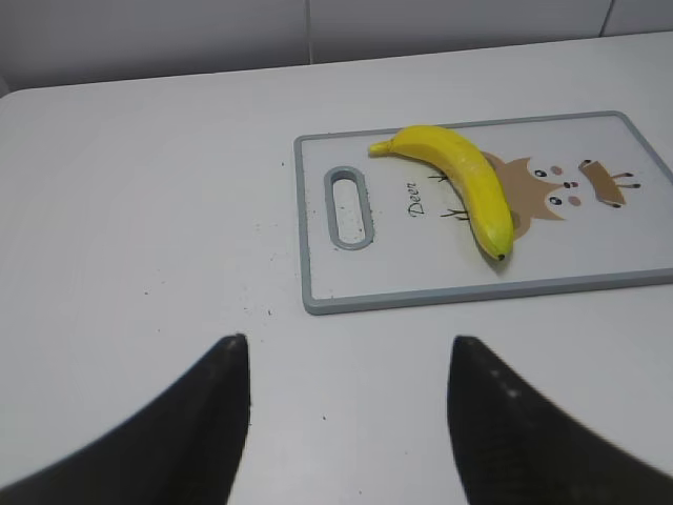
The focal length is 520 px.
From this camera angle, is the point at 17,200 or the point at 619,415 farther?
the point at 17,200

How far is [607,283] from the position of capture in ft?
1.344

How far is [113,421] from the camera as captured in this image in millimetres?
359

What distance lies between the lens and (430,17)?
679mm

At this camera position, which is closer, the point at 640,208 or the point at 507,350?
the point at 507,350

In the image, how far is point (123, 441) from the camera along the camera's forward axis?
0.076m

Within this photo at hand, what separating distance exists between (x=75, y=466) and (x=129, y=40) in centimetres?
70.0

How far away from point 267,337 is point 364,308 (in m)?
0.078

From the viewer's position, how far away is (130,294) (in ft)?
1.420

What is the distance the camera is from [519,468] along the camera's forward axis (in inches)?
3.09

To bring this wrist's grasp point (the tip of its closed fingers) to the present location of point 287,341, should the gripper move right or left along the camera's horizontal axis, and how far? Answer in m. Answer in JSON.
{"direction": "left", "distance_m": 0.040}

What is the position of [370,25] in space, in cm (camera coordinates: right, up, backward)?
(4.5, 27.3, -68.1)

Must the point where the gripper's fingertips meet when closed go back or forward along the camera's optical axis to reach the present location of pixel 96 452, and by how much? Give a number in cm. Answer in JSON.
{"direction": "back", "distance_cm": 4.7}

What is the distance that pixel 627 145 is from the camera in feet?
1.715

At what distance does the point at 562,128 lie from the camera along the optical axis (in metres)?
0.546

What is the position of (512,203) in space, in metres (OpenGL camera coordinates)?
(0.161, 0.028, -0.474)

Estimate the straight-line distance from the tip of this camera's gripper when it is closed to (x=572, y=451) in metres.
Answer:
0.056

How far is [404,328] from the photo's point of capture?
0.398 meters

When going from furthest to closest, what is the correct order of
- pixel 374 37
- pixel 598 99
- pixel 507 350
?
pixel 374 37 → pixel 598 99 → pixel 507 350

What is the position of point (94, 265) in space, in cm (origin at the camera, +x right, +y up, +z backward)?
(-21.2, -2.7, -45.7)

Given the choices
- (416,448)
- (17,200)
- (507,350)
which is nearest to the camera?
(416,448)

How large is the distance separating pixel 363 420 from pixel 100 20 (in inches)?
22.82

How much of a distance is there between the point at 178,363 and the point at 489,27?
58.0 cm

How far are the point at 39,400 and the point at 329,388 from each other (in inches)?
8.17

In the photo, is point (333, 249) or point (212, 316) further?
point (333, 249)

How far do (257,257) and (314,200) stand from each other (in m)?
0.082

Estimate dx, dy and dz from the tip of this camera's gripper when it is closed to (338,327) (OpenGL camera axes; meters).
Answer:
(-0.001, -0.037, -0.281)
